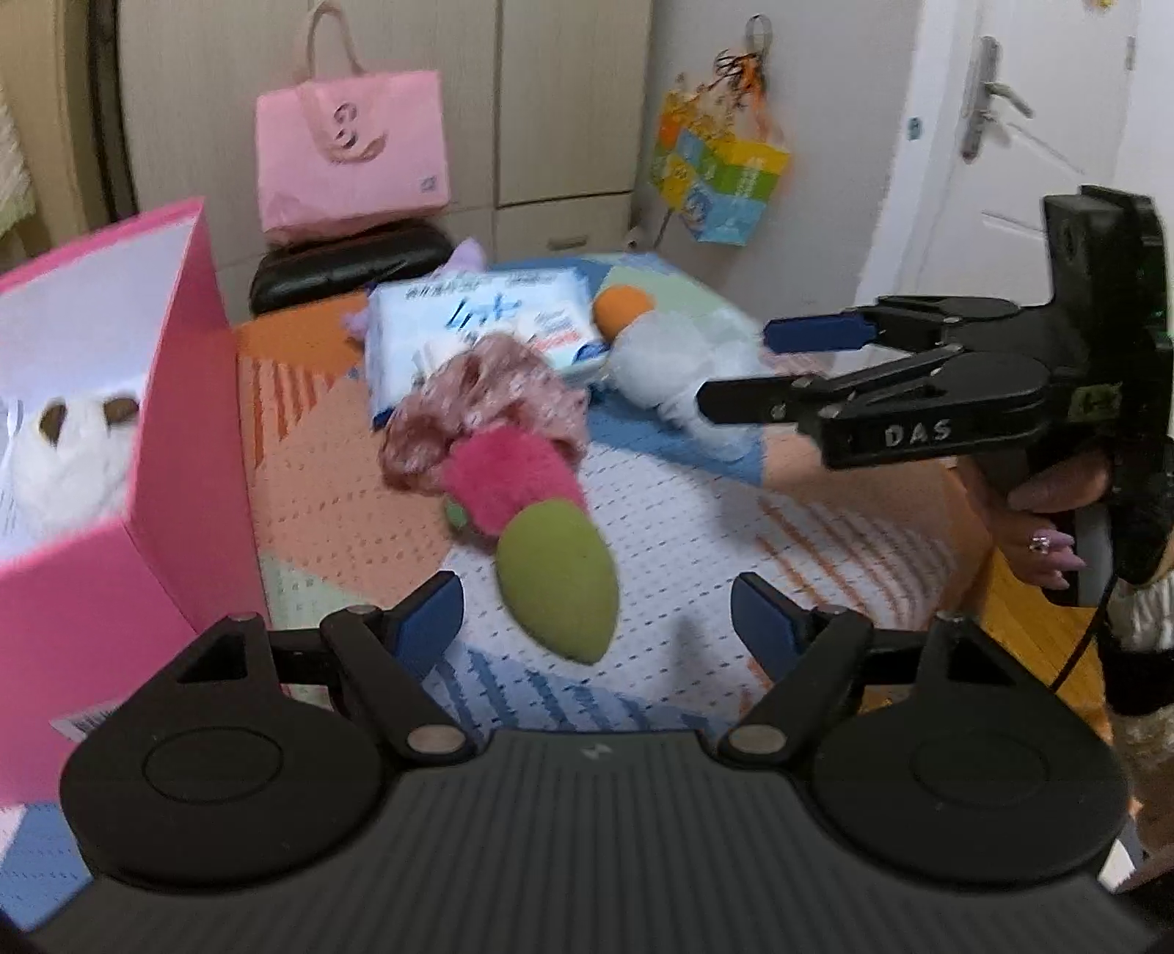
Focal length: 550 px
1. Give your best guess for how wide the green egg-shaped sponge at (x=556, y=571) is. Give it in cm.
3.9
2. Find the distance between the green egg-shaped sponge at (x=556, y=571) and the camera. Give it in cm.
17.3
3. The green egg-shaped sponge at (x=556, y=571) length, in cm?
5.6
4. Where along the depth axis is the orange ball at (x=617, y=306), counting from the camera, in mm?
314
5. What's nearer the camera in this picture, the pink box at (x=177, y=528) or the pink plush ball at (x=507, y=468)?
pink box
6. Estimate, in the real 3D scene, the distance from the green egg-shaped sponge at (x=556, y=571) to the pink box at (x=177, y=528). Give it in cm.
11.4
